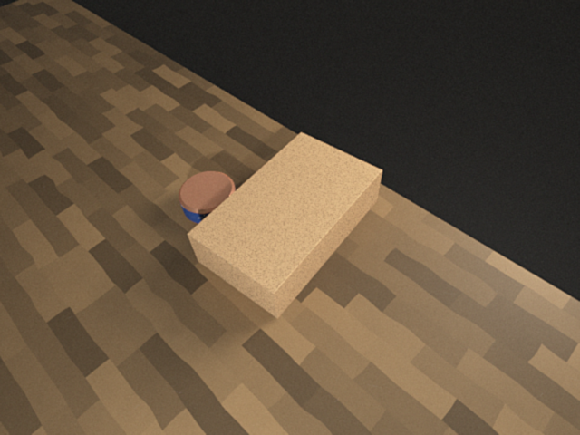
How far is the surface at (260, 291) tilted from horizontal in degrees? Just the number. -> 90
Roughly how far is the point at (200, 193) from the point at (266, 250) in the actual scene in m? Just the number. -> 0.168
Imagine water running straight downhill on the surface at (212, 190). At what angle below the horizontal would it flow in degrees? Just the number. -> 0
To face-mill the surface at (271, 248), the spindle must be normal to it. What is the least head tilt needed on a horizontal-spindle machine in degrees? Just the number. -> 90
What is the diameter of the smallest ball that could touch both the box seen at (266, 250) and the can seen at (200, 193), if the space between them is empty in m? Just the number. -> 0.018
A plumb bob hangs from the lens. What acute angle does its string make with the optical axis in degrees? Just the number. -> 39
